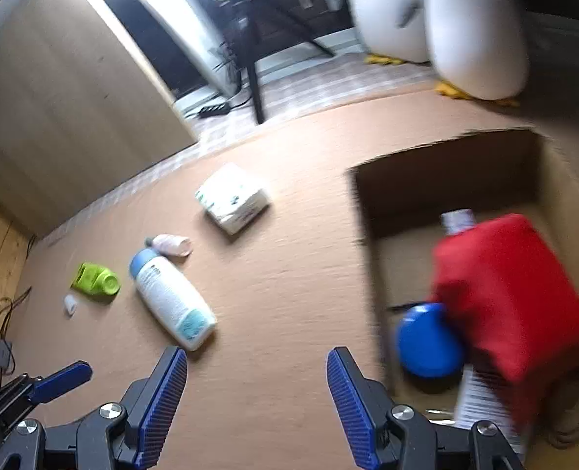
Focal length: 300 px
Q: Depth to the printed white packet at pixel (484, 399), please. Tell me briefly.
A: The printed white packet at pixel (484, 399) sits about 13.5 centimeters away.
Q: In this picture, how far from the camera is the blue round disc at pixel (430, 344)? Tell me briefly.
A: 16.6 centimeters from the camera.
Q: Estimate the camera's range to the point at (131, 337). Tell me briefly.
A: Its depth is about 29.2 centimeters.
Q: the depth at the point at (263, 441)? Tell me briefly.
A: 18.7 centimeters from the camera.
Q: what depth is the point at (315, 217) at
Tell me briefly.
A: Roughly 27.8 centimeters from the viewpoint.
